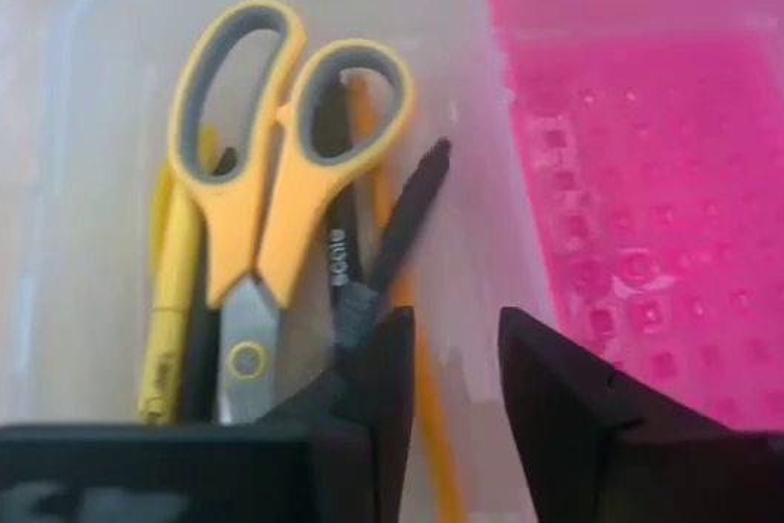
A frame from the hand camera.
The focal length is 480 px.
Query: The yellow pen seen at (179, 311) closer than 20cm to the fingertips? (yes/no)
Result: yes
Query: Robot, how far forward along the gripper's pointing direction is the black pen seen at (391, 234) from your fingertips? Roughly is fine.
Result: 5cm
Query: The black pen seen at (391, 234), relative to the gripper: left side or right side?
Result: left
